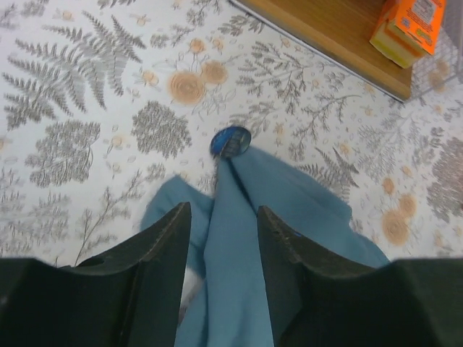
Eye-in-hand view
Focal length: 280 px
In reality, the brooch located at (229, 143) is 43 millimetres wide.
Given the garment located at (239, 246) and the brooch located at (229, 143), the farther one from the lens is the brooch.
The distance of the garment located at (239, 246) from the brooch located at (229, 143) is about 104 millimetres.
